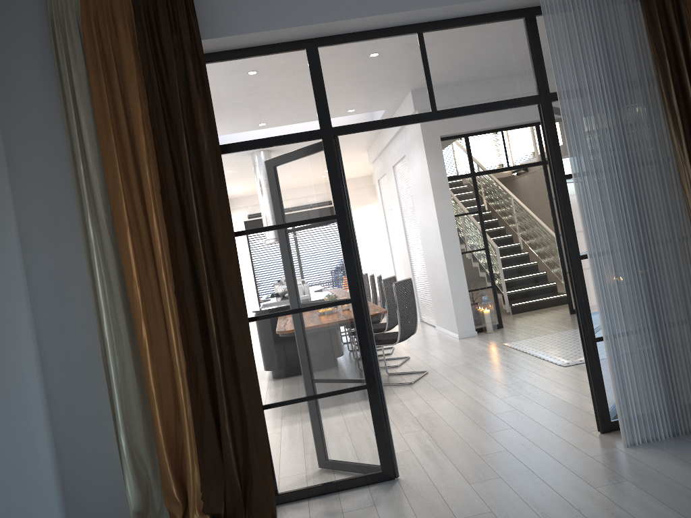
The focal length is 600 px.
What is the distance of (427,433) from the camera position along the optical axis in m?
4.32

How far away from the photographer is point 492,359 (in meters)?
6.33

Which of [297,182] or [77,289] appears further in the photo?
[297,182]

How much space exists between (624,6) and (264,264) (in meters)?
2.62

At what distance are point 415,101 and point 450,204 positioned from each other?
14.4 feet

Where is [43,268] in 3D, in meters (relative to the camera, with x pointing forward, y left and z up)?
(3.23, 1.63, -0.14)

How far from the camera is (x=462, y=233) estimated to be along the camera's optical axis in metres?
8.16

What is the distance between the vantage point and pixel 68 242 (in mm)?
3243

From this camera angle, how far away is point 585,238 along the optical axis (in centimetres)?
348

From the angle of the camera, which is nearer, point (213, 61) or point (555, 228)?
point (213, 61)

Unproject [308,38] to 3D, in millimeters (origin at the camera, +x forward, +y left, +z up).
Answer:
(3605, 222, 1237)

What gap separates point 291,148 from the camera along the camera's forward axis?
142 inches

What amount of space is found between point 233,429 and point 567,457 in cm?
191

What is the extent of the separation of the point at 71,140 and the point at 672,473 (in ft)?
11.7

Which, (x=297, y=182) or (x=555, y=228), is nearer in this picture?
(x=297, y=182)

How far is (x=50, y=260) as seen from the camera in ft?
10.6

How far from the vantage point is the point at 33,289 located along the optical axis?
127 inches

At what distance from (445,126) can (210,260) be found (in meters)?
5.45

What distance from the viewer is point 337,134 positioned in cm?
361

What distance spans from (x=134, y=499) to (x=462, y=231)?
5.91 metres

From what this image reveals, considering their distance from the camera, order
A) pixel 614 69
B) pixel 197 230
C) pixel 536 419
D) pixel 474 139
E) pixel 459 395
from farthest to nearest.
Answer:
pixel 474 139
pixel 459 395
pixel 536 419
pixel 614 69
pixel 197 230

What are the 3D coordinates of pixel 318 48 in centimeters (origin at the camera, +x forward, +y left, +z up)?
(363, 17, 118)

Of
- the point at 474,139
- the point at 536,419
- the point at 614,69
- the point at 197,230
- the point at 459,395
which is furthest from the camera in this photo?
the point at 474,139
